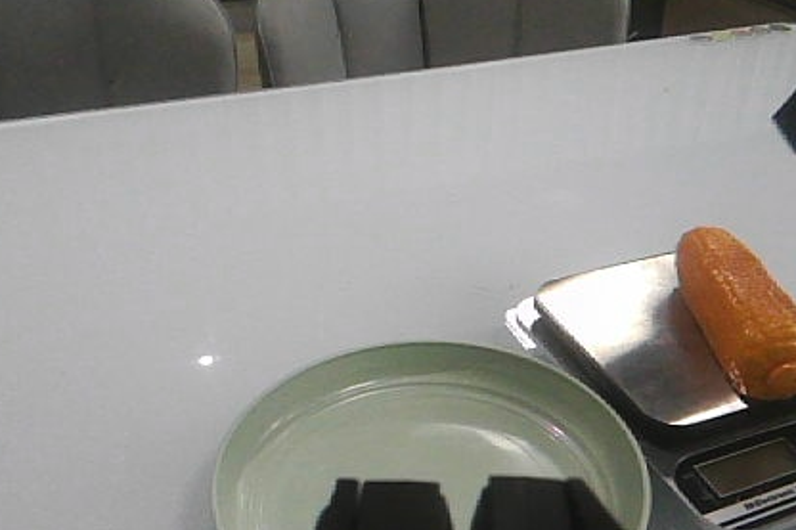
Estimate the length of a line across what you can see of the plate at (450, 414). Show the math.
Real span ≈ 19.5 cm
Edges: (214, 479), (626, 429)
Span in pixels = √((626 − 214)² + (479 − 429)²) = 415 px
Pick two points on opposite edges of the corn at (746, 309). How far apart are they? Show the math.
Real span ≈ 4.3 cm
Edges: (705, 333), (781, 290)
Span in pixels = √((781 − 705)² + (333 − 290)²) = 87 px
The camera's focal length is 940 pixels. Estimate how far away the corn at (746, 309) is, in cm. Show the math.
Depth = focal length × real span / span in pixels = 940 × 4.3 / 87 = 46.5 cm
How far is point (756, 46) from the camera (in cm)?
104.1
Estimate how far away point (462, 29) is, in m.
1.23
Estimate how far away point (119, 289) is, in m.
0.60
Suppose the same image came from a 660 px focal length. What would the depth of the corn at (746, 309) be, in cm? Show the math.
Depth = focal length × real span / span in pixels = 660 × 4.3 / 87 = 32.6 cm
